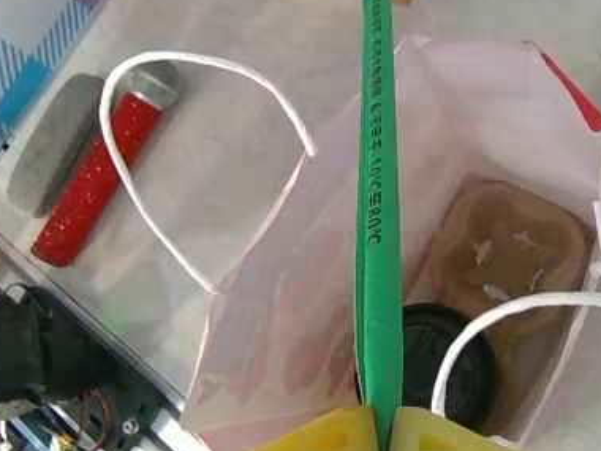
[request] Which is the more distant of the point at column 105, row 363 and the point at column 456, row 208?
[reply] The point at column 105, row 363, it's more distant.
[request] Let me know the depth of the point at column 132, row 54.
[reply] That's 701 mm.
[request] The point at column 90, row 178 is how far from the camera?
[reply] That's 639 mm.
